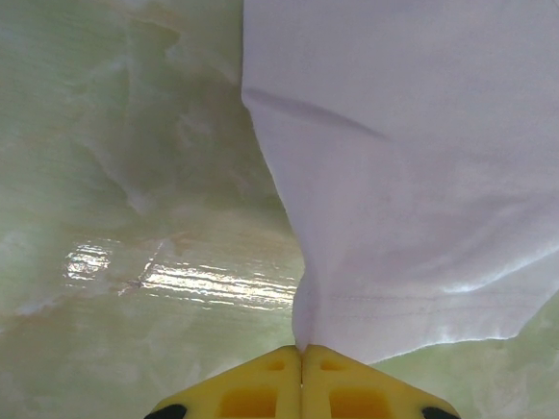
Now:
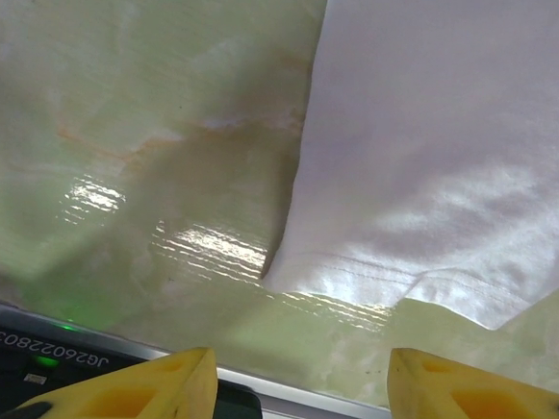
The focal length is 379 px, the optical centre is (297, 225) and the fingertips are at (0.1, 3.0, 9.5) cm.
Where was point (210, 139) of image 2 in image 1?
[32, 322]
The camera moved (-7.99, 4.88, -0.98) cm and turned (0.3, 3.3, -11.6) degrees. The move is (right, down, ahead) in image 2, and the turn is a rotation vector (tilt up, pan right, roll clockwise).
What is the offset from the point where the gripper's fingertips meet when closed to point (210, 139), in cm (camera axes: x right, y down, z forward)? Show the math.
Match in image 1: (32, 322)
Lens distortion: small
Corrected for the turn = (32, 322) rotated by (-0.3, -3.3, 11.6) degrees = (-17, 268)
Disparity in x = -17 - 210 = -227 px
Pixels from centre = -17 - 297 = -314 px
Depth = (focal length * move right - pixels from centre * move ahead) / disparity = (379 * (-7.99) - (-314) * (-0.98)) / (-227) = (-3028.21 - 307.72) / (-227) = -3335.93 / (-227) = 14.7 cm
Right of the camera = (x - centre x) * depth / focal length = (210 - 297) * 14.7 / 379 = -3.4 cm
Down from the camera = (y - centre y) * depth / focal length = (139 - 225) * 14.7 / 379 = -3.3 cm
From the fingertips = (right, down, depth) - fingertips = (-3.4, -3.3, 14.7) - (0.1, 3.0, 9.5) = (-3.5, -6.3, 5.2) cm
Would the fingertips close on that exact spot? no
